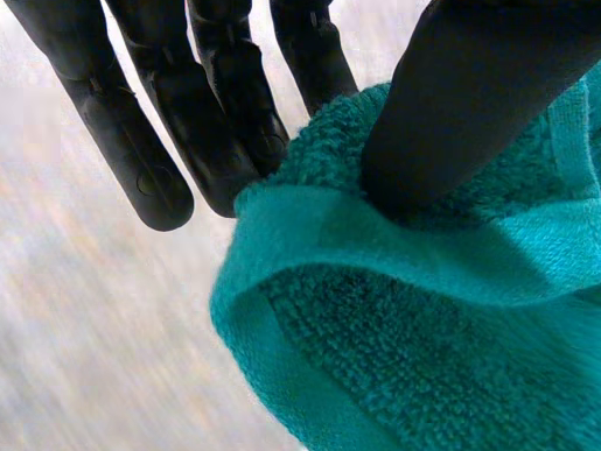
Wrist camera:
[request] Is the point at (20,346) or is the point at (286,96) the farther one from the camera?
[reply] The point at (286,96) is further.
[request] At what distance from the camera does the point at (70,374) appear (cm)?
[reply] I'd estimate 60.3 cm.
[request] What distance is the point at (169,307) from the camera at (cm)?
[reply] I'd say 64.4 cm.
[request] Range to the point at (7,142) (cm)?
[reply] About 61.0 cm.
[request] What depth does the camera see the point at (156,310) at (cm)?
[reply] Looks like 63.9 cm.
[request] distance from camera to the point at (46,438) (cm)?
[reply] 58.9 cm.
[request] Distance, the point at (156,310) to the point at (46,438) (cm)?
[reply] My estimate is 21.4 cm.
